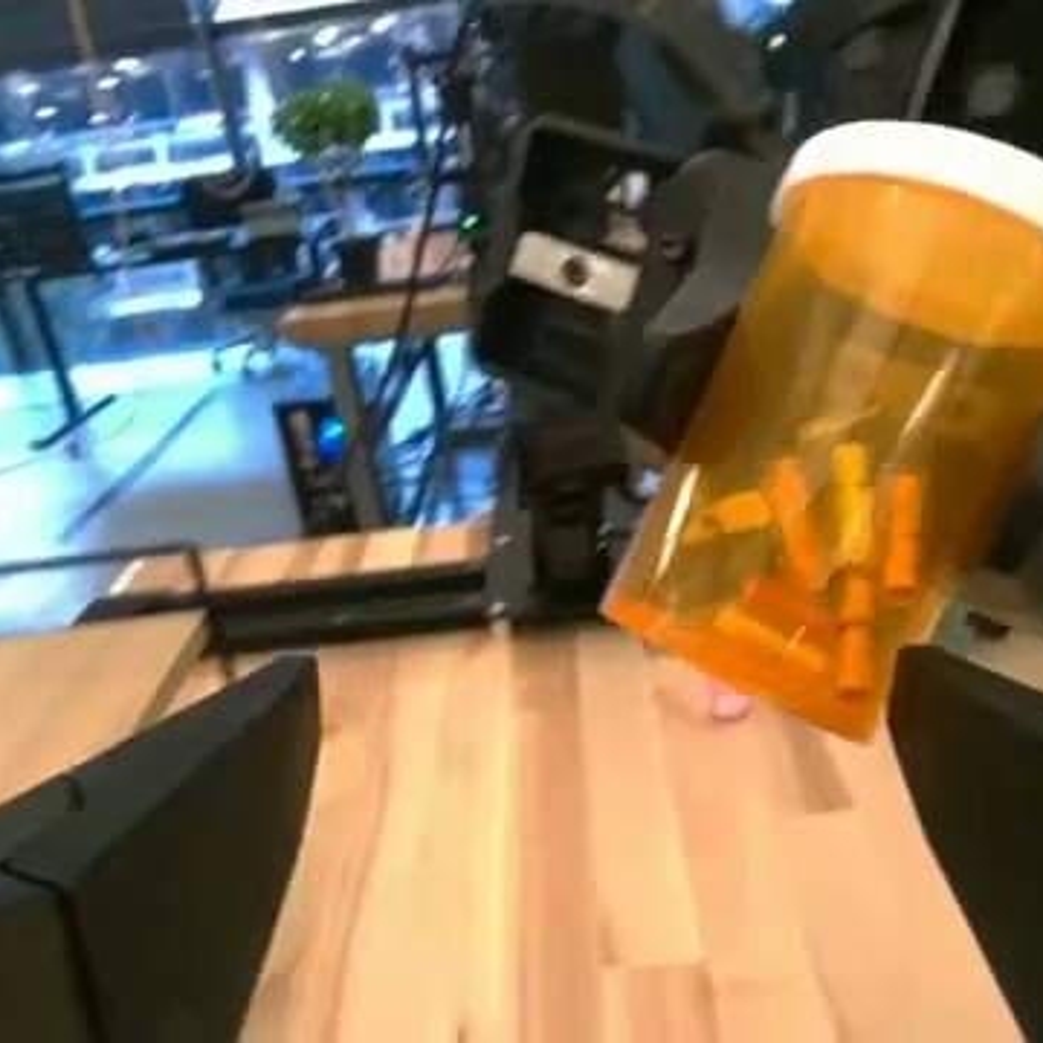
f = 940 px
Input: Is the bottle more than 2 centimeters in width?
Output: Yes
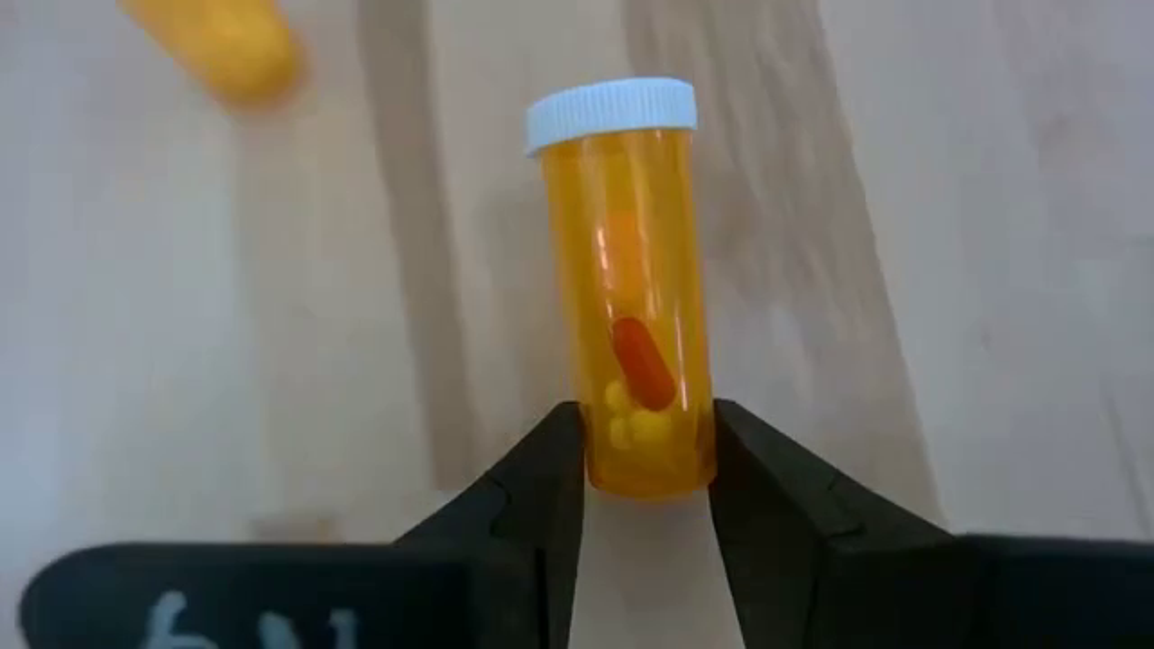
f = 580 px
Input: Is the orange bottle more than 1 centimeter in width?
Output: Yes
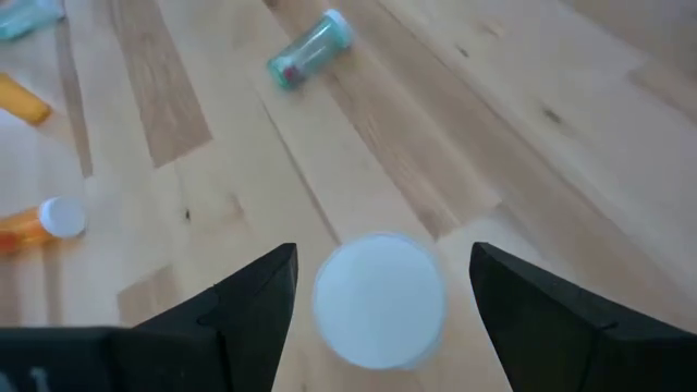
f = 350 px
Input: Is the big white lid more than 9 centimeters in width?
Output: No
